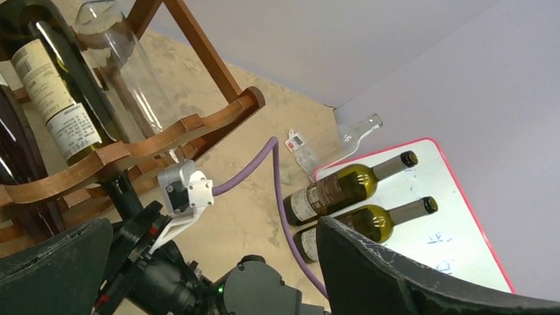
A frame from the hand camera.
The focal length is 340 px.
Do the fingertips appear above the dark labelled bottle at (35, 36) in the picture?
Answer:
no
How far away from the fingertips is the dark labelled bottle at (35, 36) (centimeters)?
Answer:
32.9 cm
